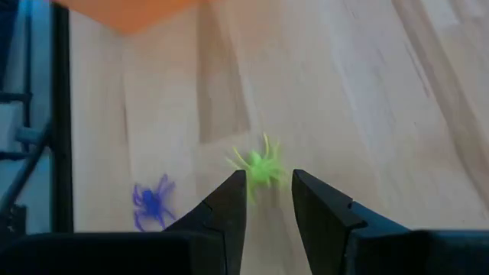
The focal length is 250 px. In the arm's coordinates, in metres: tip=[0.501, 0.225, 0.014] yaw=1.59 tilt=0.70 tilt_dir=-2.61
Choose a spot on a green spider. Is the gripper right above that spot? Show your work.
Green spider: at (263, 169)
Where the gripper would land: (282, 180)
Error right in the image: about -0.009 m
Error up in the image: about 0.006 m
Image right, in the arm's axes = (cos(yaw), sin(yaw)) = (cos(1.59), sin(1.59)) = (-0.019, 1.000)
Image up, in the arm's axes = (-sin(yaw), cos(yaw)) = (-1.000, -0.019)
Move = error right * image right + error up * image up = -0.009 * (-0.019, 1.000) + 0.006 * (-1.000, -0.019) = (-0.006, -0.009) m
New position = tip + move = (0.501, 0.225) + (-0.006, -0.009) = (0.495, 0.216) m
Distance to move = sqrt((-0.006)^2 + (-0.009)^2) = 0.011 m
Lined up (within 0.02 m)? 0.011 < 0.02, so yes
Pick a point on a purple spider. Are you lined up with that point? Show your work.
Purple spider: at (150, 202)
Where the gripper would land: (282, 180)
Error right in the image: about -0.079 m
Error up in the image: about -0.010 m
Image right, in the arm's axes = (cos(yaw), sin(yaw)) = (cos(1.59), sin(1.59)) = (-0.019, 1.000)
Image up, in the arm's axes = (-sin(yaw), cos(yaw)) = (-1.000, -0.019)
Move = error right * image right + error up * image up = -0.079 * (-0.019, 1.000) + (-0.010) * (-1.000, -0.019) = (0.012, -0.079) m
New position = tip + move = (0.501, 0.225) + (0.012, -0.079) = (0.513, 0.146) m
Distance to move = sqrt(0.012^2 + (-0.079)^2) = 0.080 m
Lined up (within 0.02 m)? 0.080 >= 0.02, so no
